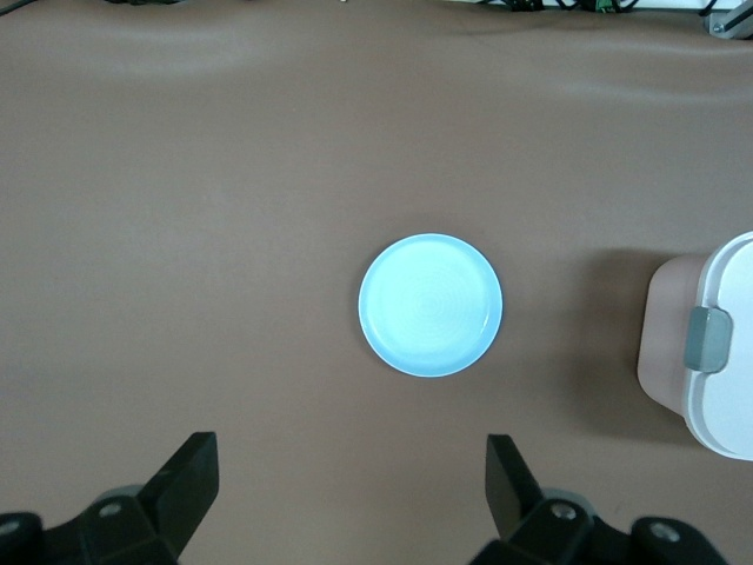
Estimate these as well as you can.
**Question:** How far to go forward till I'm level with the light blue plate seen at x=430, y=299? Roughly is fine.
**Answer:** 44 centimeters.

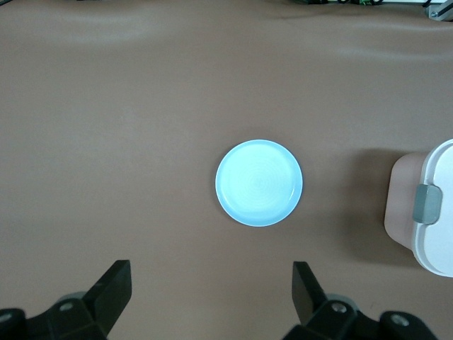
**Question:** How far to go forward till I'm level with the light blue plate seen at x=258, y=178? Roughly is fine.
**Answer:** 44 centimeters.

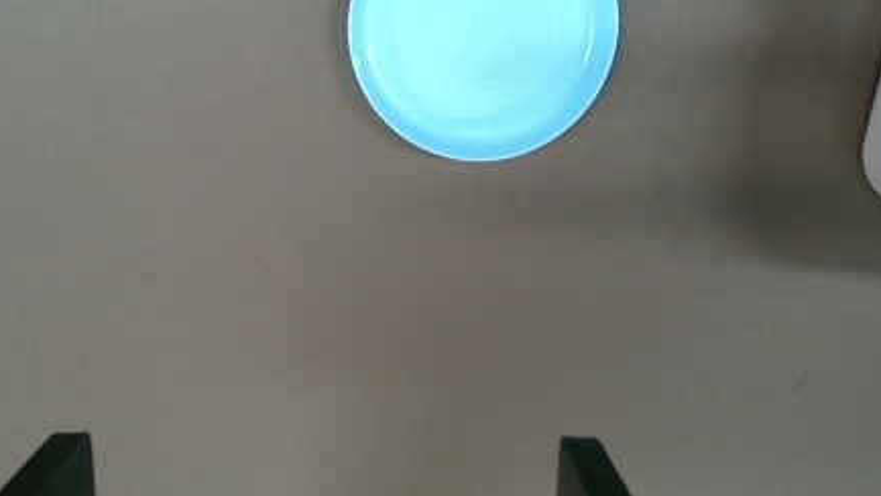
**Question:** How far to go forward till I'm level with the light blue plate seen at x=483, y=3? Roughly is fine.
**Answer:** 40 centimeters.

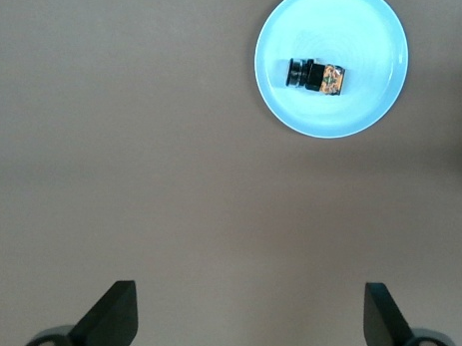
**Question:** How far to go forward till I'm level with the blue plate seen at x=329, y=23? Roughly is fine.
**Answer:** 32 centimeters.

